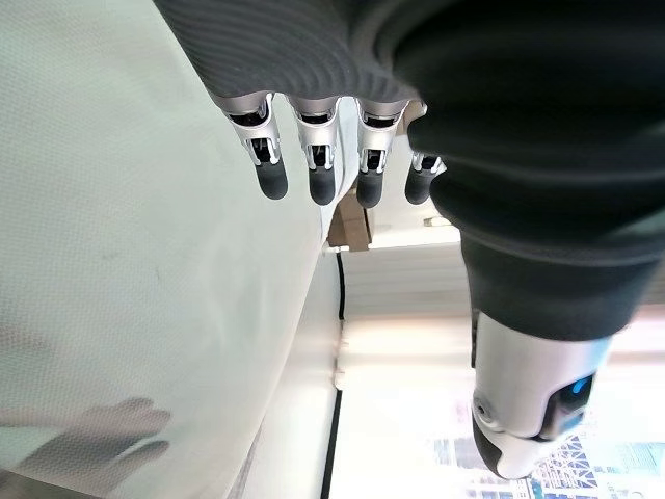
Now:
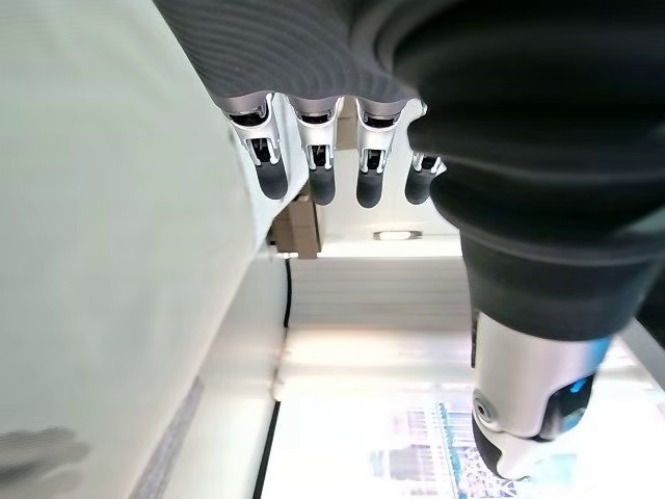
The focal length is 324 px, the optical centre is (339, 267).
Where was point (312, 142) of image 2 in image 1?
on the gripper
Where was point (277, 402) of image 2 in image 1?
[339, 391]
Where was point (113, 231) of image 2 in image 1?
[227, 235]
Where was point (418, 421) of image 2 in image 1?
hidden
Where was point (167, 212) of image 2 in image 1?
[261, 216]
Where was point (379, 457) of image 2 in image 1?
[444, 446]
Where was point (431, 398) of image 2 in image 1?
hidden
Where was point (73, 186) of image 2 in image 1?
[200, 200]
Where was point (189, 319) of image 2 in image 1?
[280, 310]
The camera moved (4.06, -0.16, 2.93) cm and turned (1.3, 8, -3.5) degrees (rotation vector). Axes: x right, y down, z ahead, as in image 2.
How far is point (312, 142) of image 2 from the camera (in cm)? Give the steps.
In image 1: it moves with the camera, so can't triangulate
Estimated depth ≈ 15.7 cm
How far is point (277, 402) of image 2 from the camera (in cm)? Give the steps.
In image 1: (339, 391)
Lens distortion: small
Corrected for the turn = (339, 391) rotated by (-1.3, -8, 3.5) degrees = (285, 399)
Parallax in x = 285 - 277 = 8 px, too small to triangulate
Estimated depth ≈ 198.7 cm
